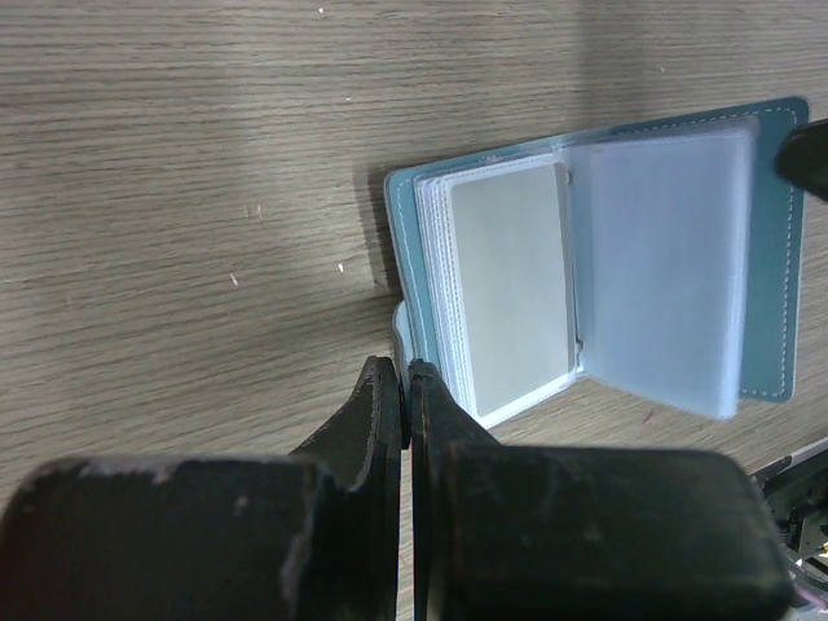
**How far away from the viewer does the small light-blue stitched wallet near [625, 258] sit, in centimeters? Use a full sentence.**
From where the picture was taken, the small light-blue stitched wallet near [625, 258] is about 18.4 centimeters away.

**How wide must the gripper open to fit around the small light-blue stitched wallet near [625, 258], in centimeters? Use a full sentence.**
The estimated width of the small light-blue stitched wallet near [625, 258] is 12.8 centimeters.

